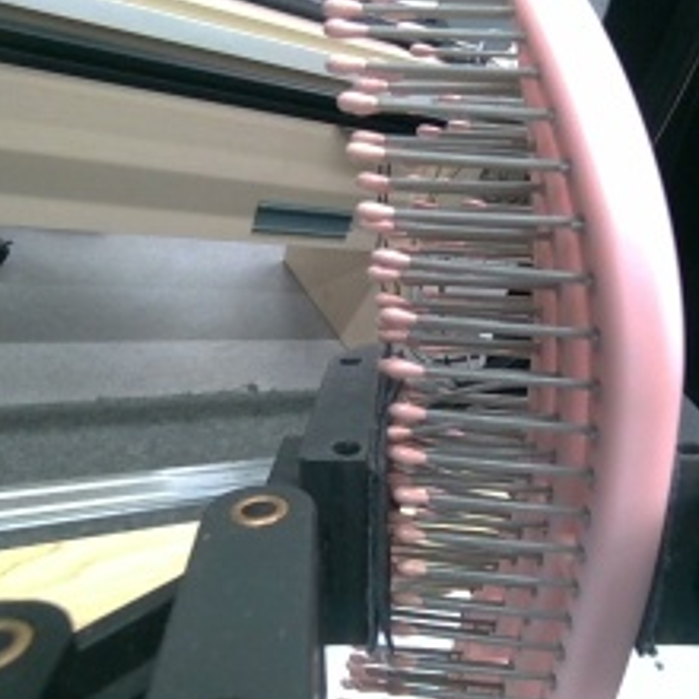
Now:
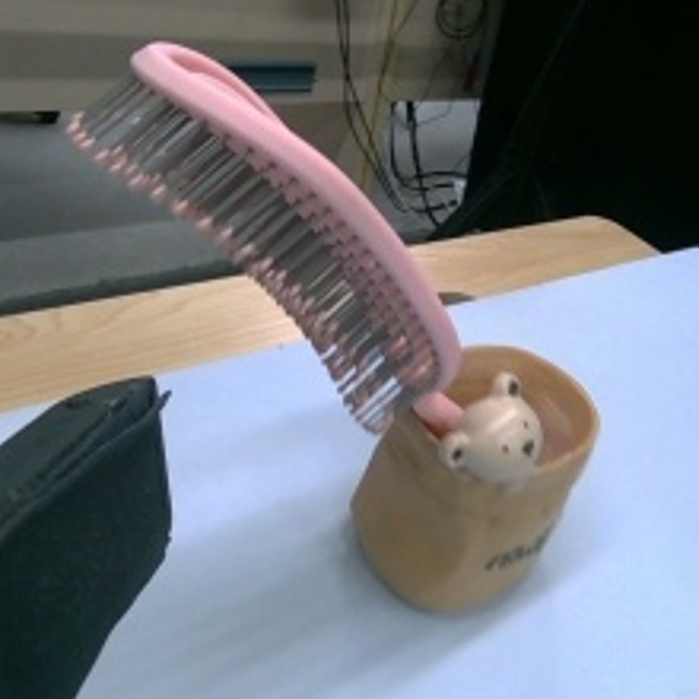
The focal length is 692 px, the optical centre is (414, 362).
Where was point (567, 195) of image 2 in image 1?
hidden
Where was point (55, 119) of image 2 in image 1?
[99, 234]
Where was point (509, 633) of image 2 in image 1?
out of view
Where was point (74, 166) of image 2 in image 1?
[104, 274]
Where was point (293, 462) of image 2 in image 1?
out of view
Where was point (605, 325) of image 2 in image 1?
hidden
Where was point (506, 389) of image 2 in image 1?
out of view
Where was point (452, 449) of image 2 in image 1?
out of view
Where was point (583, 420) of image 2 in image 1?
out of view
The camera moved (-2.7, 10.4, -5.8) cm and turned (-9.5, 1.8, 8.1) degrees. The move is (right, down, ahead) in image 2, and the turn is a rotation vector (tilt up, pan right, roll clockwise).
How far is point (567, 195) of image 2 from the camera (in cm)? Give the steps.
Same point in image 1: hidden, so can't triangulate
Depth ≈ 158.3 cm
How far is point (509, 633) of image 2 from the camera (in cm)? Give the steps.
Same point in image 1: out of view, so can't triangulate
Depth ≈ 26.9 cm
